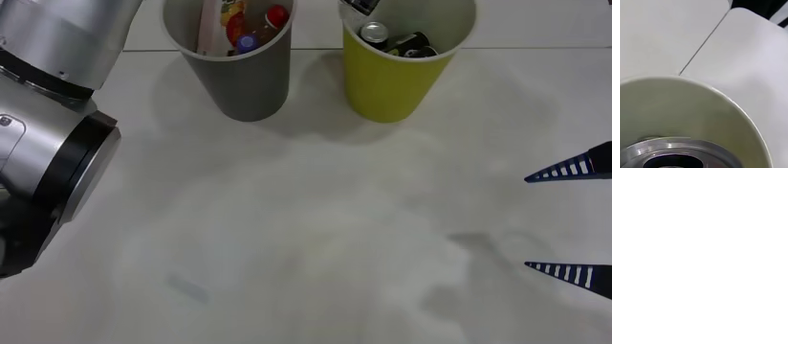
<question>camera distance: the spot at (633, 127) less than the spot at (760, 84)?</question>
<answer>Yes.</answer>
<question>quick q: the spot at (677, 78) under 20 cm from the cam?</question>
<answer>No.</answer>
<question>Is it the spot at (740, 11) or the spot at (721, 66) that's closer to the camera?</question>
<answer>The spot at (721, 66).</answer>
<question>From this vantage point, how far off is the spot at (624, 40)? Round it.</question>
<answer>Approx. 58 cm.</answer>
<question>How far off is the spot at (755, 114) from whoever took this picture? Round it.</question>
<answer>Approx. 53 cm.</answer>
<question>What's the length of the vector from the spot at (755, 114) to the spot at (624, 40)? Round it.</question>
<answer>Approx. 32 cm.</answer>
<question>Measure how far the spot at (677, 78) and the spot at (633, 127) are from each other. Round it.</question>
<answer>Approx. 10 cm.</answer>
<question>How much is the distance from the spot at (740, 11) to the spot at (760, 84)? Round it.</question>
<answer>Approx. 22 cm.</answer>
